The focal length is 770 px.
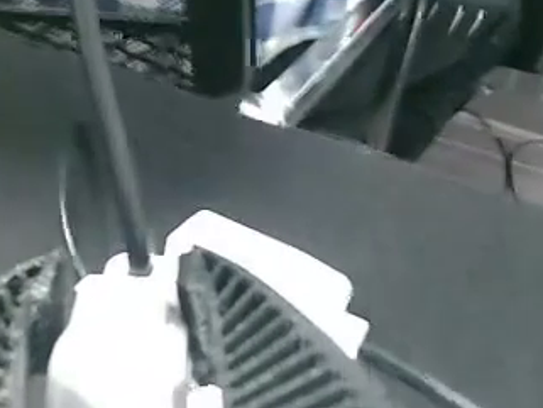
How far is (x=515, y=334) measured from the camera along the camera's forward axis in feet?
0.817

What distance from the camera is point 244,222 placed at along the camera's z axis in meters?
0.262

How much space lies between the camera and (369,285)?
25.2 cm

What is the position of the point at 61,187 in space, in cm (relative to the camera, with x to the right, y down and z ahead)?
(-7.3, -0.6, 26.1)

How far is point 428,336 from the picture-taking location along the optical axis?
0.243 m

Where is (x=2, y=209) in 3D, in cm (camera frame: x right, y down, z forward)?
(-9.0, 0.2, 25.1)

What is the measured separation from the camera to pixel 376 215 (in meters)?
0.274

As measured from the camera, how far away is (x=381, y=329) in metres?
0.242

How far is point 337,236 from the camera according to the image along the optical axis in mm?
264

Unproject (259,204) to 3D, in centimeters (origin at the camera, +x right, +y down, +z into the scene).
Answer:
(-0.4, 0.0, 26.9)

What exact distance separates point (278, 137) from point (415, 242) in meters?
0.064

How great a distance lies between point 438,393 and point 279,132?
0.113 m

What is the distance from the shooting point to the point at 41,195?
257mm

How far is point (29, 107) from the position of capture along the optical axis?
28.7cm
